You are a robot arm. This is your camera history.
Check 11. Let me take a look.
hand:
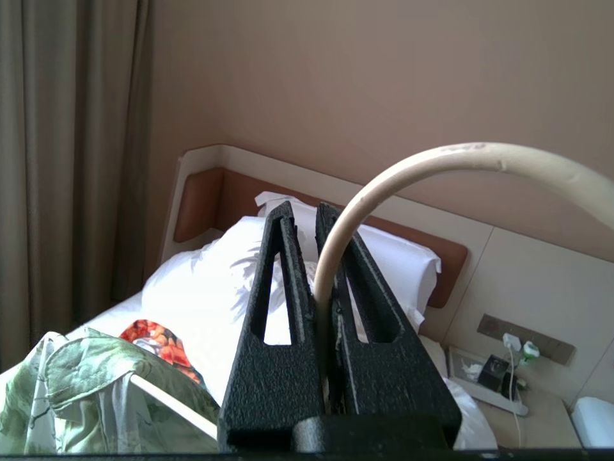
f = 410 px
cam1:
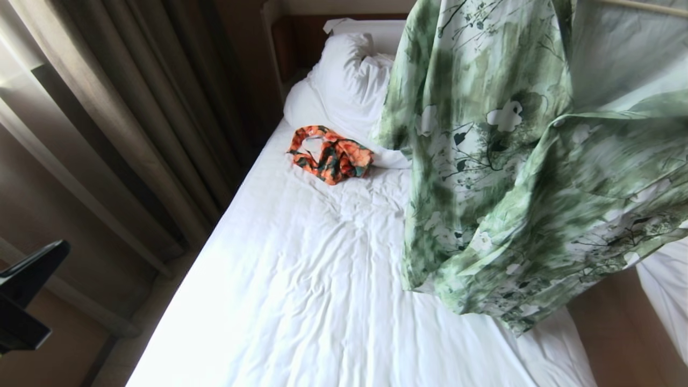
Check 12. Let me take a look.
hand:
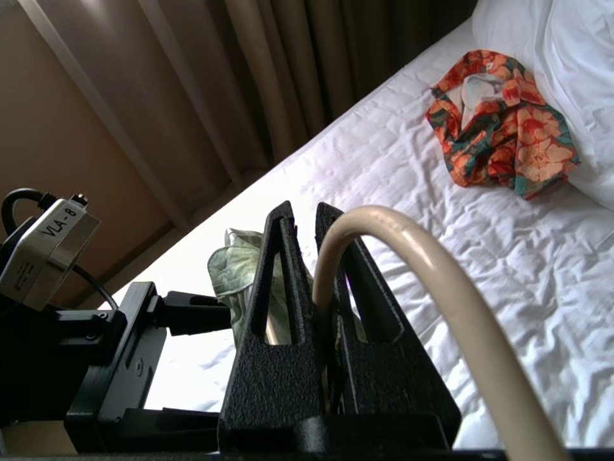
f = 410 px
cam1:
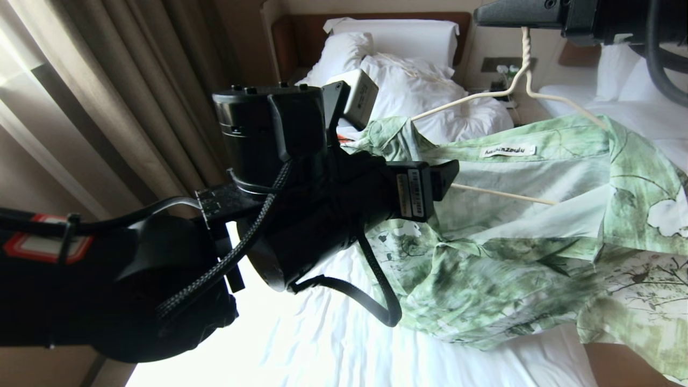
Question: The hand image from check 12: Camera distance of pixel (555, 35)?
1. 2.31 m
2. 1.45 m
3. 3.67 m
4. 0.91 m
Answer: 4

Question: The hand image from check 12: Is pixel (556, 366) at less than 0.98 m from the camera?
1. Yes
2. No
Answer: 1

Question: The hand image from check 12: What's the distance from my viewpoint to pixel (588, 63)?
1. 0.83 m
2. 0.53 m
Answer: 1

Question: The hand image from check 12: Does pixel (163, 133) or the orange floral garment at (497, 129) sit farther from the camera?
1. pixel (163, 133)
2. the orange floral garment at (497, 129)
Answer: 1

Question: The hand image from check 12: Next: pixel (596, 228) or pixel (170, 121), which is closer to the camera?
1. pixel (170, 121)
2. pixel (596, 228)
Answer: 2

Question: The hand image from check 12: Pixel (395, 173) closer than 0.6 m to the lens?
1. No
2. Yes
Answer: 1

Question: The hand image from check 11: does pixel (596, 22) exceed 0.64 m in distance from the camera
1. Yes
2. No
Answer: 1

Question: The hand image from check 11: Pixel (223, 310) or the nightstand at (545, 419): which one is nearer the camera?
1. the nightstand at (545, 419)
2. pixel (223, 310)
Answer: 2

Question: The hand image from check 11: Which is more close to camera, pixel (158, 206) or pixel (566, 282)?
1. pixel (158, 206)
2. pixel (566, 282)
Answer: 2

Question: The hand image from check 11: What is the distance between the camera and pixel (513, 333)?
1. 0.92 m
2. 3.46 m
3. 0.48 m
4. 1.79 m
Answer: 4

